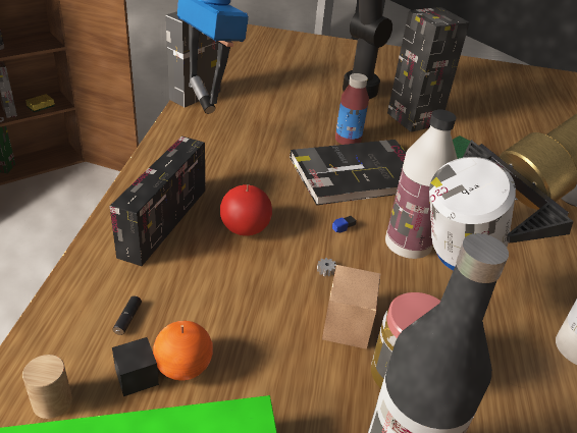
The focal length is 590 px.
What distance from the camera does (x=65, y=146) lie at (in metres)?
2.55

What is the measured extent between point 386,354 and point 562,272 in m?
0.36

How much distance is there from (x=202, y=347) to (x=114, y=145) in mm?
1914

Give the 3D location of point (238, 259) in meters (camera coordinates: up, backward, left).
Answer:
(-0.058, -0.790, 0.068)

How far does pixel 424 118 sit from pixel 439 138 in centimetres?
38.9

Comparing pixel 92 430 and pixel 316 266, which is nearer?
pixel 92 430

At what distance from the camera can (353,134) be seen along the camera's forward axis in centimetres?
102.7

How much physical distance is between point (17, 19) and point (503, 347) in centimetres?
211.7

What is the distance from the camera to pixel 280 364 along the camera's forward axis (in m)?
0.66

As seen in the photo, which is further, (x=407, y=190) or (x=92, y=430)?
(x=407, y=190)

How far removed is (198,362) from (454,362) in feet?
0.95

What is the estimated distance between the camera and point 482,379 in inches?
16.82

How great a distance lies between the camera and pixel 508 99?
1.25m

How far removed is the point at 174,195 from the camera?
2.620 feet

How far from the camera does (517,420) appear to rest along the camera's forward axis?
0.63 m

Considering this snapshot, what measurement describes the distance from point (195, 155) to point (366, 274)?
0.30 metres

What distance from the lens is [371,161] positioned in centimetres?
97.7

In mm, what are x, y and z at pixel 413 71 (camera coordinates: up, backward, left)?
(262, -1049, -226)

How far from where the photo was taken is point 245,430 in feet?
1.77

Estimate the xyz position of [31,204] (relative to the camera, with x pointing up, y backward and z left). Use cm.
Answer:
(4.7, -224.5, 97.7)
